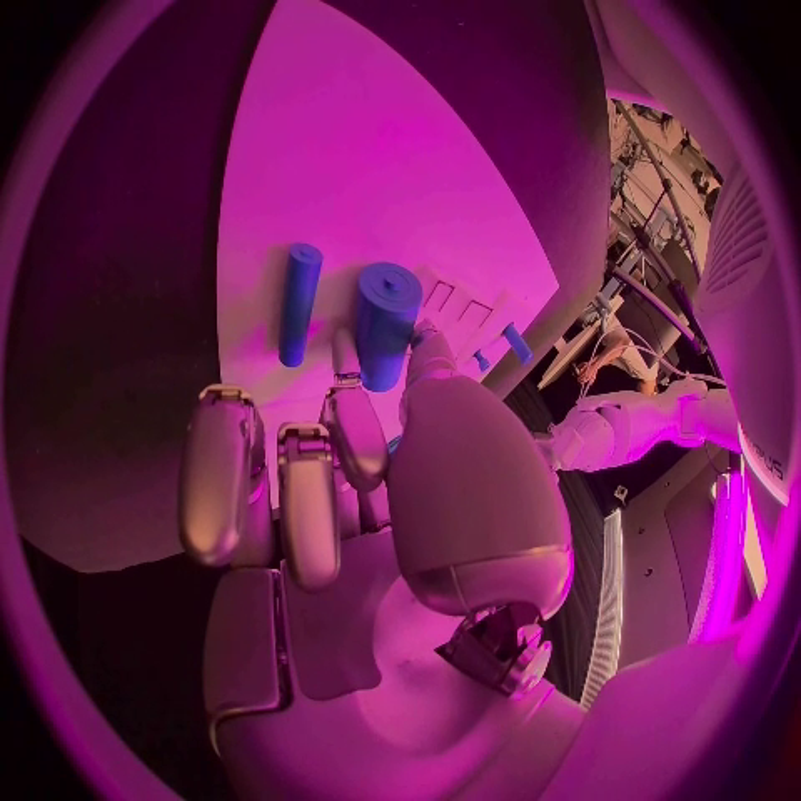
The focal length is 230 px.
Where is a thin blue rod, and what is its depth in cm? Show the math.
Pixel: (297, 304)
Edges: (290, 368), (307, 244)
Apparent size = √((307 - 290)² + (368 - 244)²) = 125 px
Real size ≈ 5.0 cm
Depth = focal length × real size / apparent size = 230 × 5.0 / 125 = 9.2 cm
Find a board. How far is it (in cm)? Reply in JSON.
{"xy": [334, 151], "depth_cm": 6.3}
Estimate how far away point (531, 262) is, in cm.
18.7
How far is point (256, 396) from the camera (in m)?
0.13
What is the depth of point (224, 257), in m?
0.07
